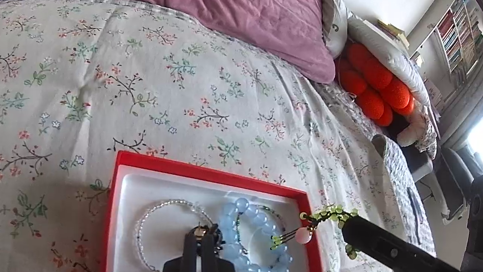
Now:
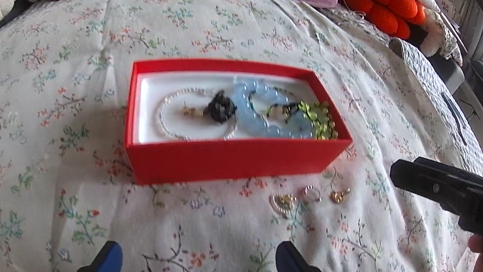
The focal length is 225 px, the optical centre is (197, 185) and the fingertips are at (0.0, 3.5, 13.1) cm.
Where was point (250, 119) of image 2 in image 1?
[234, 253]
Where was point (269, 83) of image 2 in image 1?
[259, 202]
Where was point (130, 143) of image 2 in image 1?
out of view
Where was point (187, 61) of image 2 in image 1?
[180, 165]
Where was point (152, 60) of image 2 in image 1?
[141, 152]
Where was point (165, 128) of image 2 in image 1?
[141, 254]
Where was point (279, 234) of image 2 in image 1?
out of view
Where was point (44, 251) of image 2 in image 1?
out of view
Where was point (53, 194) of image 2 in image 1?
out of view
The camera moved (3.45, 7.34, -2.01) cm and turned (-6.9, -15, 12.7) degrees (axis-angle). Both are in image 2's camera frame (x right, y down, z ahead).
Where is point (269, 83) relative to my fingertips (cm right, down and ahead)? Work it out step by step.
Same point in image 1: (259, 202)
Lens distortion: too large to triangulate
Depth by eye: about 19.5 cm
Right of the camera: about 7.1 cm
Down from the camera: about -9.9 cm
From the fingertips = (right, down, depth) - fingertips = (7.1, -9.9, 19.5) - (0.0, 3.5, 13.1) = (7.1, -13.4, 6.4) cm
Between the fingers? no
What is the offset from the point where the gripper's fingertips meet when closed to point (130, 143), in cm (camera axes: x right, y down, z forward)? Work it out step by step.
Same point in image 1: out of view, so can't triangulate
Depth by eye: about 13.6 cm
Right of the camera: about -4.2 cm
Down from the camera: about -2.6 cm
From the fingertips = (right, down, depth) - fingertips = (-4.2, -2.6, 13.6) - (0.0, 3.5, 13.1) = (-4.2, -6.1, 0.5) cm
Between the fingers? no
